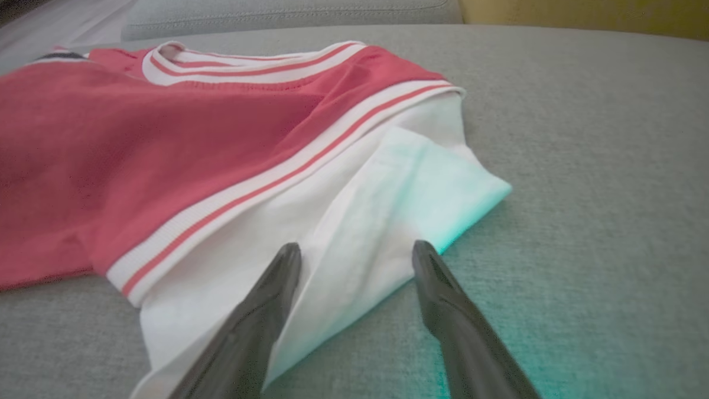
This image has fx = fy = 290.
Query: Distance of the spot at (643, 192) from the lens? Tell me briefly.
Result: The spot at (643, 192) is at a depth of 4.8 inches.
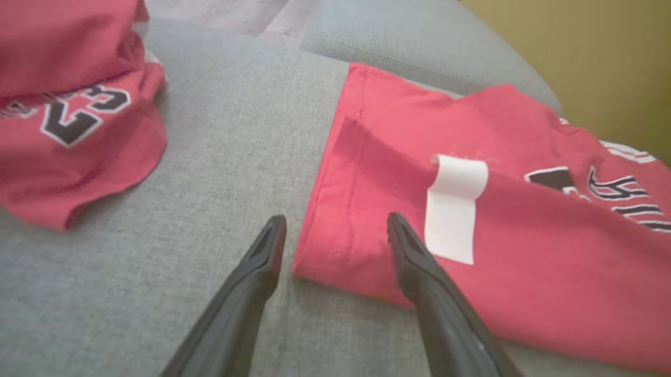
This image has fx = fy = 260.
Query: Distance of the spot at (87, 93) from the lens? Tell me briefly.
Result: The spot at (87, 93) is at a depth of 4.3 inches.
